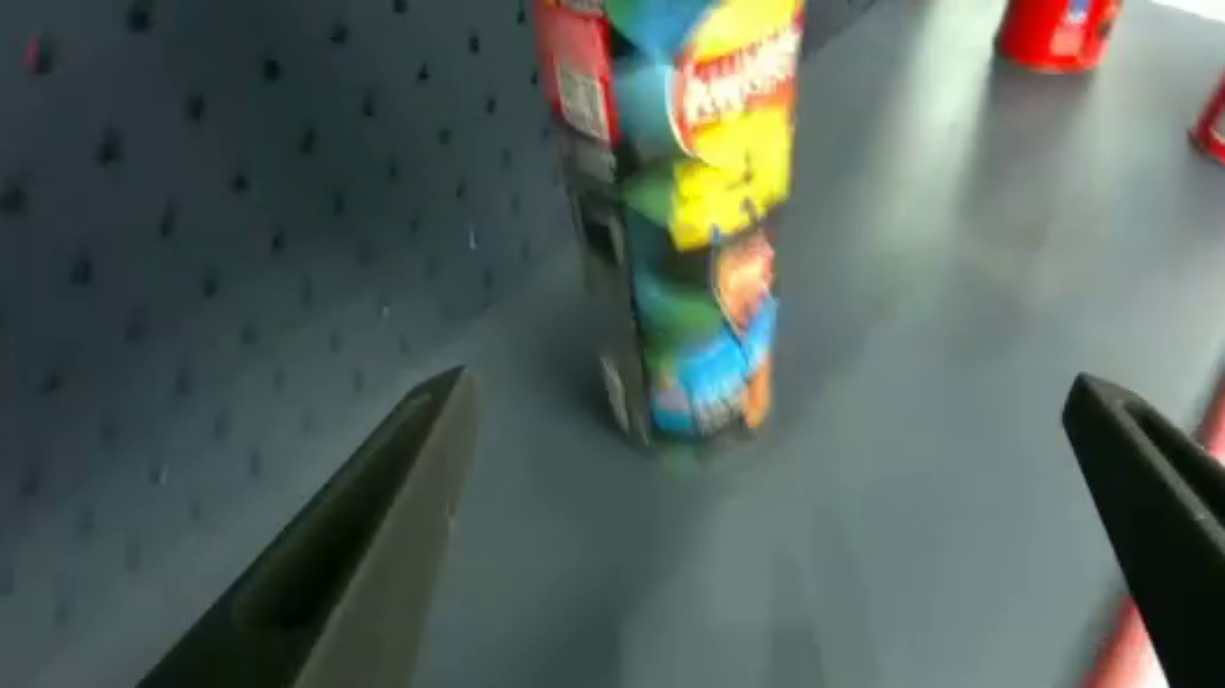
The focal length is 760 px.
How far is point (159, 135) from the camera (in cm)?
21.9
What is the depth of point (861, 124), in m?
0.44
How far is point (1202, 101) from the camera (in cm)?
44.4
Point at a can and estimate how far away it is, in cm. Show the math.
Pixel: (1049, 54)
Edges: (998, 36), (1107, 36)
Size in the image = 1107 − 998 = 109 px
Physical size ≈ 6.3 cm
Depth = focal length × physical size ÷ size in the image = 760 × 6.3 ÷ 109 = 43.9 cm
